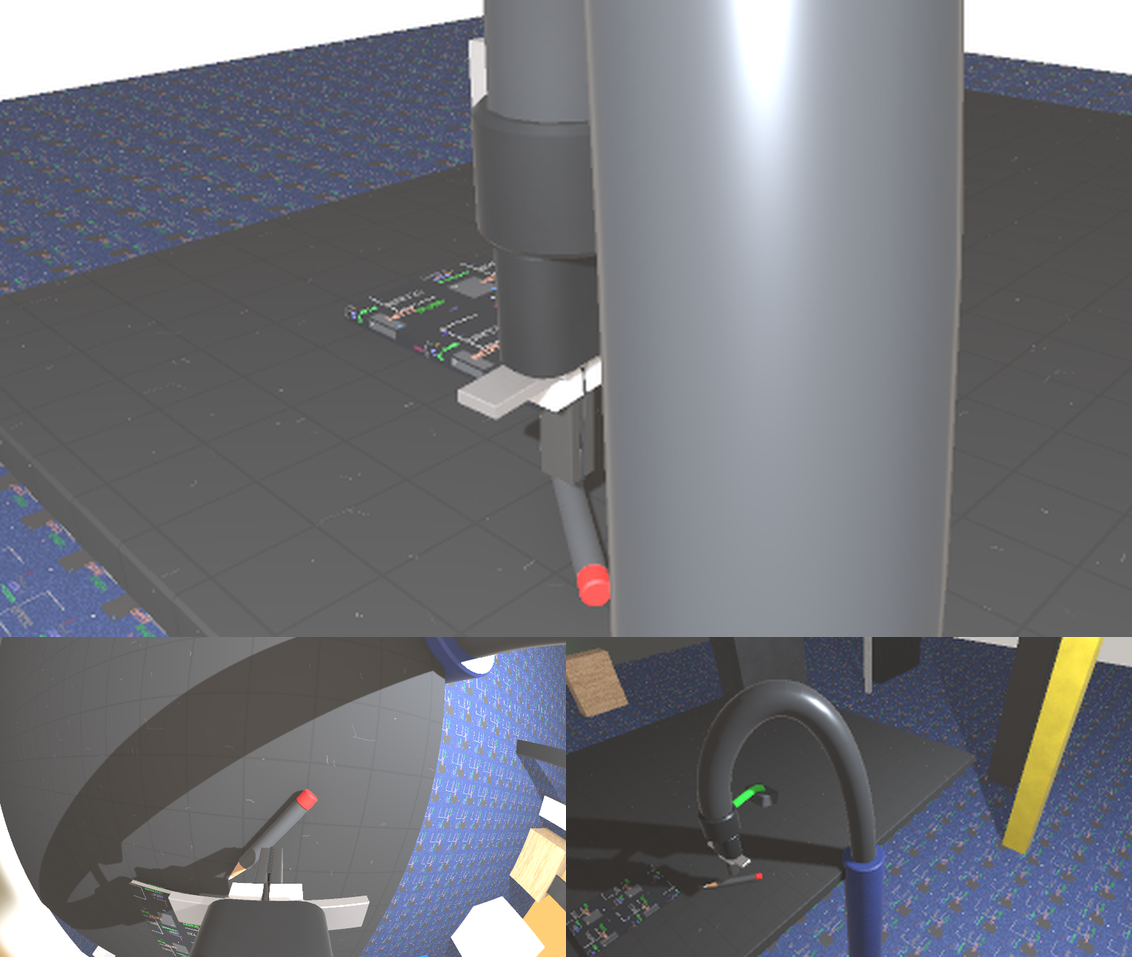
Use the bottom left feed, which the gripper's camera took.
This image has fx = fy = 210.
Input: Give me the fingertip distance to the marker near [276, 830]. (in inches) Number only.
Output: 0.9
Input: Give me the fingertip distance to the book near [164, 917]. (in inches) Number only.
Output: 8.1
